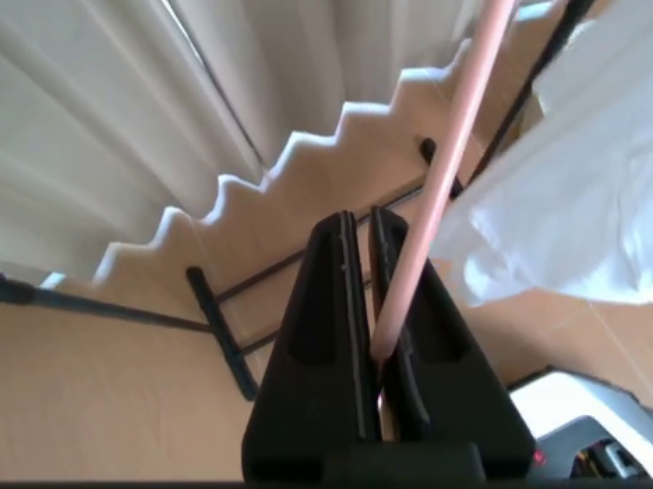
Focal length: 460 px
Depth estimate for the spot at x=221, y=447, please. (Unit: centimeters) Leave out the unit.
114.6

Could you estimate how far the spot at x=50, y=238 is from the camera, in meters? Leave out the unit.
1.056

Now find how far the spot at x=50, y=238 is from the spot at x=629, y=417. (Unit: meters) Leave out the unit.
1.298

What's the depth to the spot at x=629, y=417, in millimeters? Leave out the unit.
870

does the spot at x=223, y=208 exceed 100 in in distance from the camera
no

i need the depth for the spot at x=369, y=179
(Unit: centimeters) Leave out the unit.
129.1

